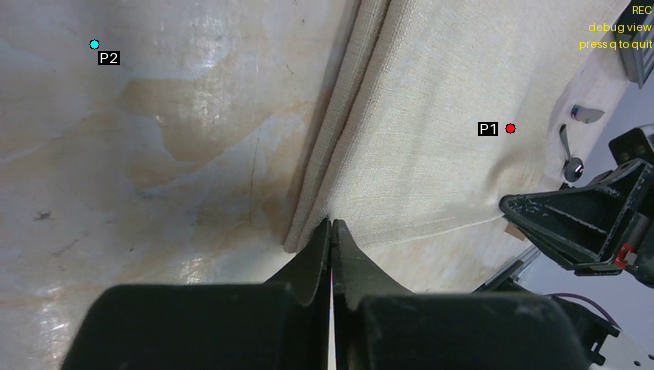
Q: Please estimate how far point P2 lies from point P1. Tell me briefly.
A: Just about 26.9 centimeters.
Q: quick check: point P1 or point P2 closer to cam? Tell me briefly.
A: point P2
